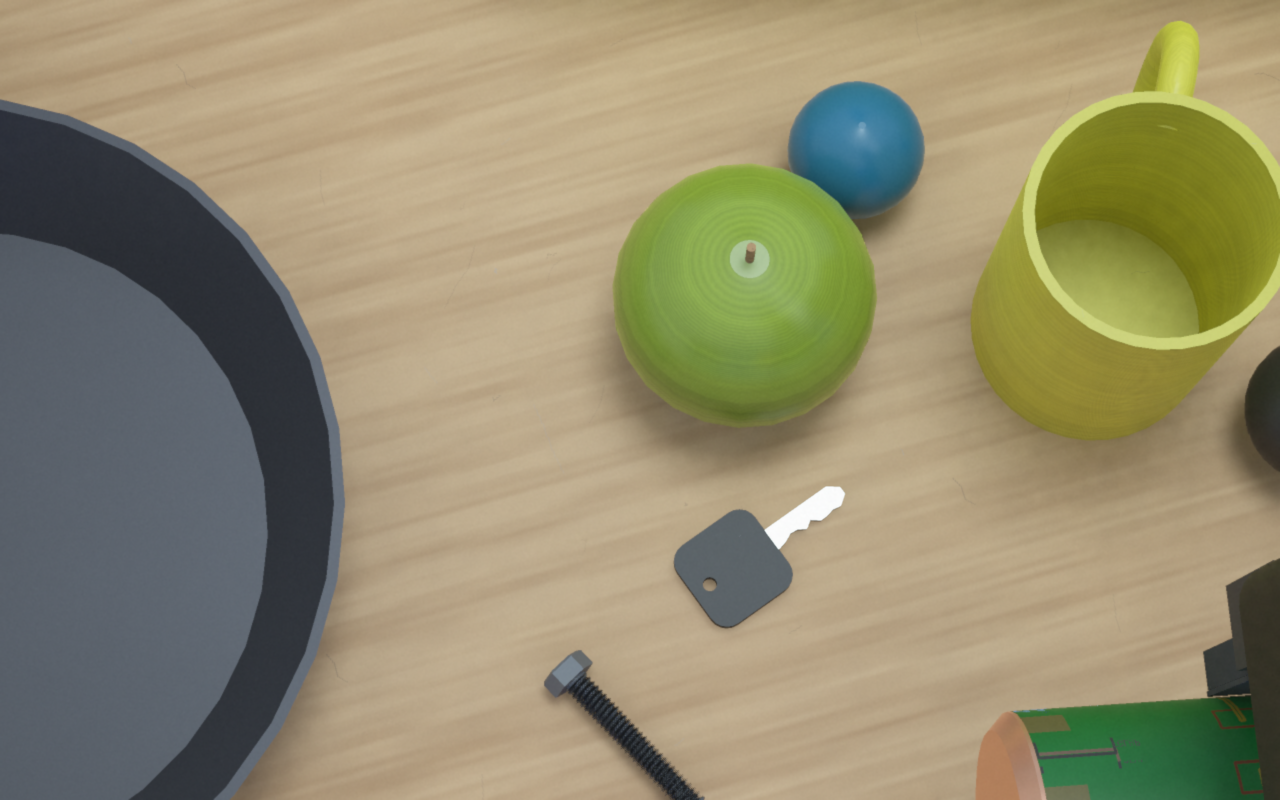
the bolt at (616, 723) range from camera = 65.9 centimetres
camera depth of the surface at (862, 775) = 66.5 centimetres
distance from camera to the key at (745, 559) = 67.7 centimetres
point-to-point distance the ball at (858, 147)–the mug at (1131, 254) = 9.2 centimetres
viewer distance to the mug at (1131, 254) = 69.9 centimetres
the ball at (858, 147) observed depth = 67.0 centimetres
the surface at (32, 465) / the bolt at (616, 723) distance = 18.4 centimetres
